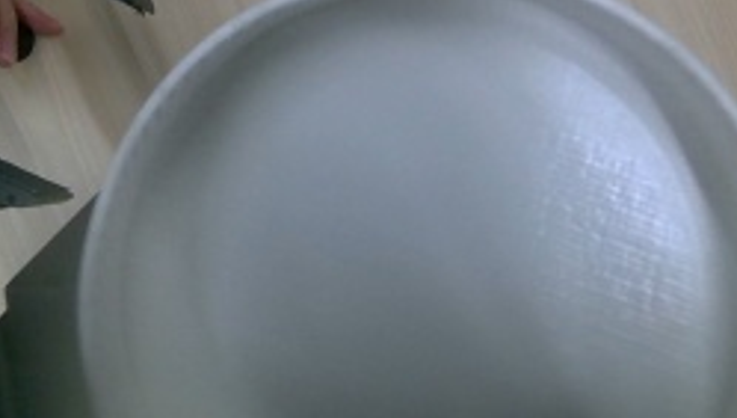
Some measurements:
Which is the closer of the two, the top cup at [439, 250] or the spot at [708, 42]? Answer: Of the two, the top cup at [439, 250] and the spot at [708, 42], the one nearest the camera is the top cup at [439, 250].
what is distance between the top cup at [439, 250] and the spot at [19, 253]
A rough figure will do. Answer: Between the top cup at [439, 250] and the spot at [19, 253], the distance is 0.32 m.
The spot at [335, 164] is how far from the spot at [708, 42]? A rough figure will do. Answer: The real-world distance between the spot at [708, 42] and the spot at [335, 164] is approximately 0.30 m.
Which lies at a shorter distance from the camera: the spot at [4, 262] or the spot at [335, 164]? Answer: Between the spot at [4, 262] and the spot at [335, 164], the one closer to the camera is the spot at [335, 164].
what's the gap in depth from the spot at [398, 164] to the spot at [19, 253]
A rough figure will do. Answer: Relative to the spot at [398, 164], the spot at [19, 253] is further back by 0.26 m.
